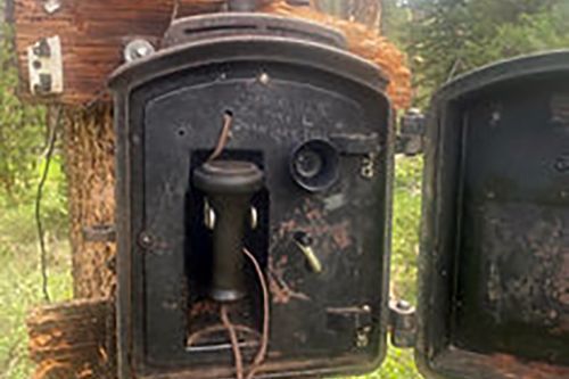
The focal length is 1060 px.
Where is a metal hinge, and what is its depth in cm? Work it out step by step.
Pixel: (402, 323)
Edge pixels: (400, 301), (405, 347)
Span in pixels = sqrt((405 - 400)^2 + (347 - 301)^2) = 46 px
True span: about 5.9 cm
Distance from the camera = focal length * true span / span in pixels = 1060 * 5.9 / 46 = 136.0 cm
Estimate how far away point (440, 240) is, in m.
1.342
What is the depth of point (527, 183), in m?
1.310
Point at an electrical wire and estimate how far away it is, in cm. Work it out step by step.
Pixel: (38, 208)
Edge pixels: (44, 299), (60, 108)
Span in pixels = sqrt((60 - 44)^2 + (299 - 108)^2) = 192 px
True span: about 26.1 cm
Distance from the camera = focal length * true span / span in pixels = 1060 * 26.1 / 192 = 144.1 cm
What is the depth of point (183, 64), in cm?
116.2
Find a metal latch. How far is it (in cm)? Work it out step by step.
Pixel: (46, 66)
Edge pixels: (46, 38), (46, 95)
Span in pixels = 95 - 38 = 57 px
True span: about 7.0 cm
Distance from the camera = focal length * true span / span in pixels = 1060 * 7.0 / 57 = 130.2 cm
